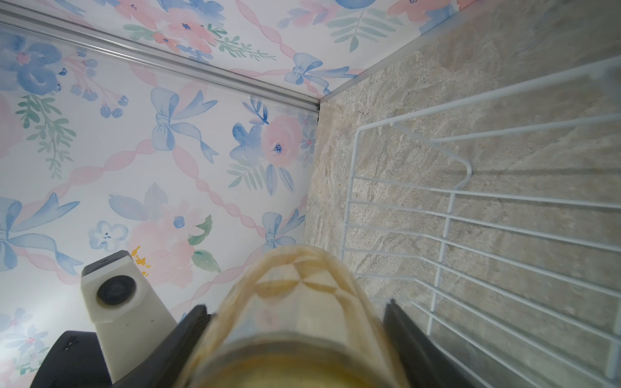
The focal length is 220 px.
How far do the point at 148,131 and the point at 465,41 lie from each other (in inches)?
24.43

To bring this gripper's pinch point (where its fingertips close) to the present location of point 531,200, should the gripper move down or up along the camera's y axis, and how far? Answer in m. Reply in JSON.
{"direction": "up", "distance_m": 0.046}

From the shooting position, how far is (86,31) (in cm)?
45.7

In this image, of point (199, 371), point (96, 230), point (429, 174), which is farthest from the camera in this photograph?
point (96, 230)

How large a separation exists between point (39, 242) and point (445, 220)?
0.756 m

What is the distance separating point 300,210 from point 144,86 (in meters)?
0.508

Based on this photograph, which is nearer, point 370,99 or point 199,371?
point 199,371

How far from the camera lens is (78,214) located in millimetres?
489

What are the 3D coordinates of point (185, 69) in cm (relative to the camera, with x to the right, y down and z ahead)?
(-26.4, -28.7, 53.0)

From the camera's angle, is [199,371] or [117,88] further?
[117,88]

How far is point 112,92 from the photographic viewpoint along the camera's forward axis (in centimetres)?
50.2

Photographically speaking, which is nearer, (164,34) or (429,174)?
(429,174)

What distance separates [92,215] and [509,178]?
0.727m

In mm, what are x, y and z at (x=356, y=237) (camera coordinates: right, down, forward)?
(115, 74, 400)

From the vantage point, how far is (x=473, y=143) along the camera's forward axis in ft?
0.766

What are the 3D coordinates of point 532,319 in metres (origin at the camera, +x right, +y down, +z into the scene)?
(0.197, 0.096, 0.179)

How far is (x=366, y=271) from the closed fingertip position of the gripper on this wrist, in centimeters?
30.7

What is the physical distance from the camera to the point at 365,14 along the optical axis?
12.40 inches

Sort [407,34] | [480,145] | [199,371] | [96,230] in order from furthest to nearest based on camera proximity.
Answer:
[96,230]
[407,34]
[480,145]
[199,371]

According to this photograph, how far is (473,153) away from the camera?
0.765 ft

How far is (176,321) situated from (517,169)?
73.2 centimetres

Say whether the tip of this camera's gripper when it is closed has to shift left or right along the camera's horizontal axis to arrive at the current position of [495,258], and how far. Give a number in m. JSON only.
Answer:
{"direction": "right", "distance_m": 0.185}

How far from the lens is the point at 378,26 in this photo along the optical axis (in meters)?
0.331

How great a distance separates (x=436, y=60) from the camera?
11.25 inches

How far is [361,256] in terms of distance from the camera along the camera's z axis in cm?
38.3

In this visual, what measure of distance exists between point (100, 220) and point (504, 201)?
2.340ft

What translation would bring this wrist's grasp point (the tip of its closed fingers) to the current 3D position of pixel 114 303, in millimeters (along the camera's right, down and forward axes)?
(-127, 23, 61)
